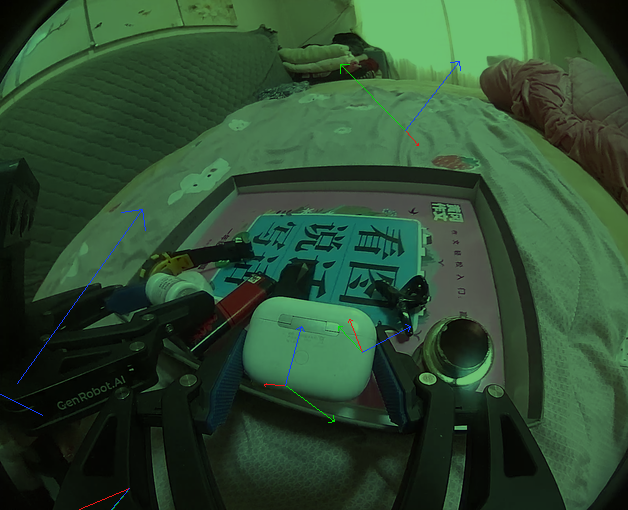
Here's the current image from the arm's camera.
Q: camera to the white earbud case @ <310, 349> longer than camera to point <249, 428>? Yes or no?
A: No.
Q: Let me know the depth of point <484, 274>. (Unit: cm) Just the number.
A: 14.3
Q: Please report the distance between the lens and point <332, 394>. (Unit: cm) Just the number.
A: 8.7
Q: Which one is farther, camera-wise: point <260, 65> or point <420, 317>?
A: point <260, 65>
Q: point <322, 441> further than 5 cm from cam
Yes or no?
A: Yes.
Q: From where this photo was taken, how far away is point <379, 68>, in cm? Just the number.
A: 166.6
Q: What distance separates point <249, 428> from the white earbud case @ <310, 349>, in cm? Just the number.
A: 7.7
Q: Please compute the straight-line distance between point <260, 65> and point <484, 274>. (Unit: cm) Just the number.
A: 161.1
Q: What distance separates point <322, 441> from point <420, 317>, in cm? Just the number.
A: 9.3
